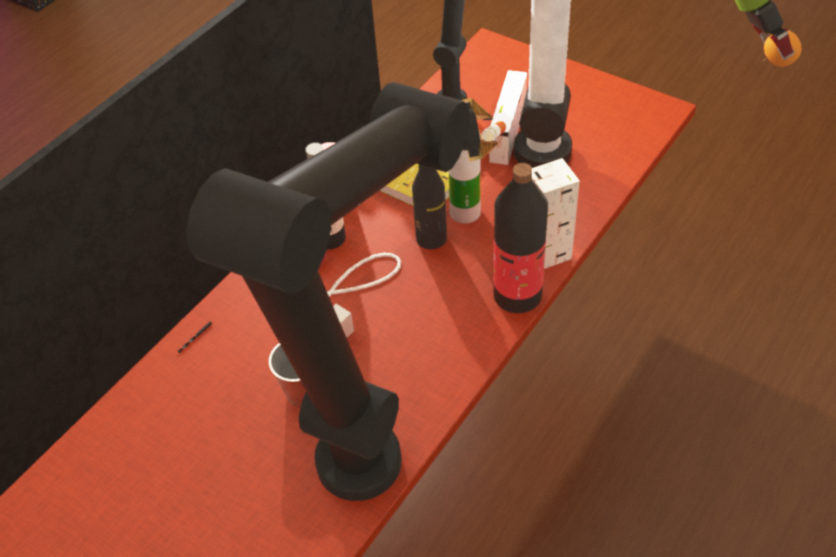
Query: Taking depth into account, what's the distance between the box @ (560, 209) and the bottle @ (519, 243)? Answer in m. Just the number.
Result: 0.14
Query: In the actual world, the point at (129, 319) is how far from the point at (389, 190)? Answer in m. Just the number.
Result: 0.69
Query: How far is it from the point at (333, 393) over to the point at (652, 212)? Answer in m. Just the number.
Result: 1.73
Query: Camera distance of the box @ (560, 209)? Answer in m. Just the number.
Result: 1.71
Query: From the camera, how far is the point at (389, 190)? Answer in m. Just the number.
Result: 1.95
